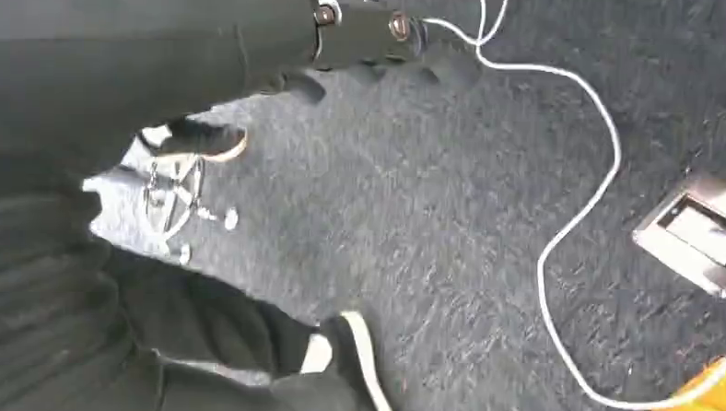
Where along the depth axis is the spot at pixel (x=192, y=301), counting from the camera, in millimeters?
526
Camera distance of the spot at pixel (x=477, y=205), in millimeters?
535
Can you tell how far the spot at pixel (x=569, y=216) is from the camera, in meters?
0.466
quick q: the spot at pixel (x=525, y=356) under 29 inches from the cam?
yes
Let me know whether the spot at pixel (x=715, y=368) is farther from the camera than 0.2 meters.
yes
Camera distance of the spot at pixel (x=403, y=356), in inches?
21.7
